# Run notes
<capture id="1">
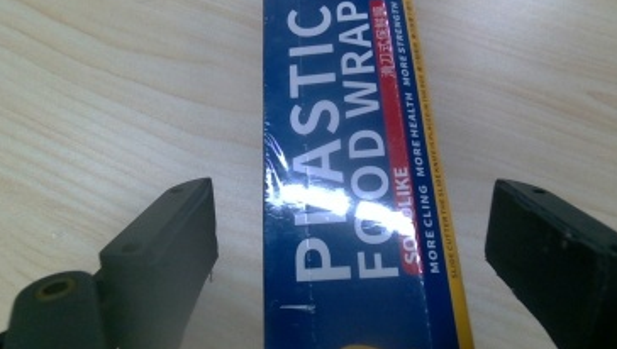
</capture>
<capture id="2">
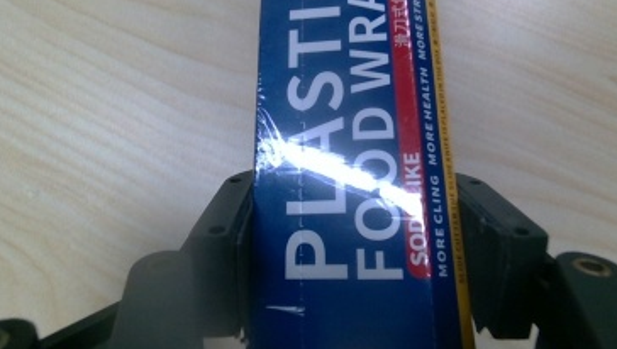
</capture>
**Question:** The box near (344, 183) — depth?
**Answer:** 7.1 cm

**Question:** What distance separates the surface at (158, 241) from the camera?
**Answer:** 13.4 cm

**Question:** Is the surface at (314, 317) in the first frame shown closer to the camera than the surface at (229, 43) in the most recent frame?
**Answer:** yes

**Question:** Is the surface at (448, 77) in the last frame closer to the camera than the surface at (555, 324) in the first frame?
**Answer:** no

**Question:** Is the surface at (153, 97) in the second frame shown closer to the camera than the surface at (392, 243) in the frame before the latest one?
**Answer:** no

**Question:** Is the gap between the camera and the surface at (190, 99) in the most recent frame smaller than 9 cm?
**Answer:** no

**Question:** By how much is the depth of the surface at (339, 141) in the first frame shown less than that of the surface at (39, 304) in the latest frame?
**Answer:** 2.8 cm

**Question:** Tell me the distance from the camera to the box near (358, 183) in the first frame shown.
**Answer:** 9.5 cm

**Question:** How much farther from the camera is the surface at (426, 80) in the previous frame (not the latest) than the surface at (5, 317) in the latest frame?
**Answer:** 4.4 cm

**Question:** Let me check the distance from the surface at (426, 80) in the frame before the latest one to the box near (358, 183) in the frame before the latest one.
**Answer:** 9.8 cm

